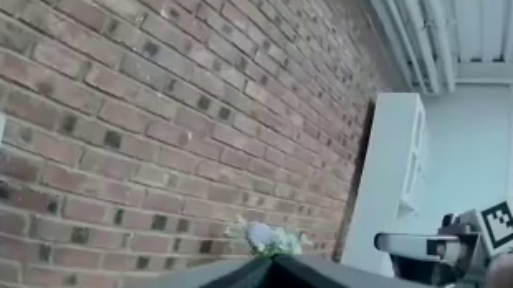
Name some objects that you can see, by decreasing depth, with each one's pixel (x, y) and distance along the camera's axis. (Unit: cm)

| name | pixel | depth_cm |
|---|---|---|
| white cabinet | [393, 174] | 135.4 |
| white flower bouquet | [263, 240] | 64.9 |

